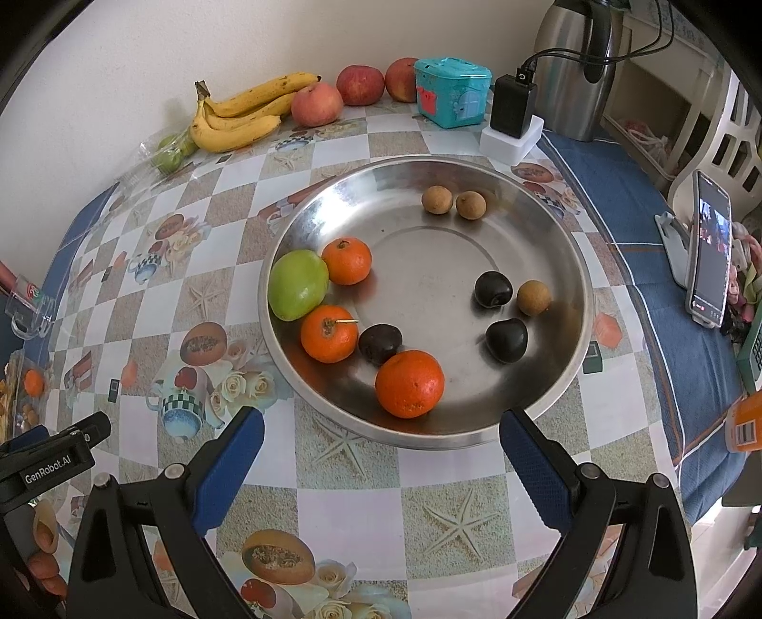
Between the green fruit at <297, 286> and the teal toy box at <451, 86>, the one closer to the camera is the green fruit.
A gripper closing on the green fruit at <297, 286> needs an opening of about 0.044 m.
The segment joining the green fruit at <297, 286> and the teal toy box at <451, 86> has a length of 0.294 m.
